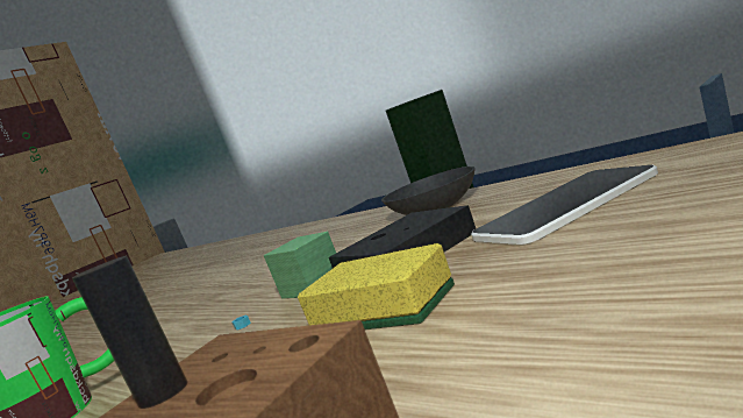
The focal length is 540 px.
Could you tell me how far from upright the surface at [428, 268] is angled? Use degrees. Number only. 1
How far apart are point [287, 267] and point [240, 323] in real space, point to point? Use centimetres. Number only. 6
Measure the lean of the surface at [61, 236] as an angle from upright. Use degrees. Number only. 0
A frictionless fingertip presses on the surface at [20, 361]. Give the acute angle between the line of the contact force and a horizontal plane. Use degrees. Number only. 4
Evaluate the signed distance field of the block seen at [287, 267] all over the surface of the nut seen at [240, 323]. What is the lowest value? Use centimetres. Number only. 4
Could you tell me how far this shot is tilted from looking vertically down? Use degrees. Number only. 81
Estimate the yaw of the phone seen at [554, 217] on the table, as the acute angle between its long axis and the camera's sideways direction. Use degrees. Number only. 27
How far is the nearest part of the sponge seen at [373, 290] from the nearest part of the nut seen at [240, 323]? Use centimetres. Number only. 10
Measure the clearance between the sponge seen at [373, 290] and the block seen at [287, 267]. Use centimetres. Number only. 6
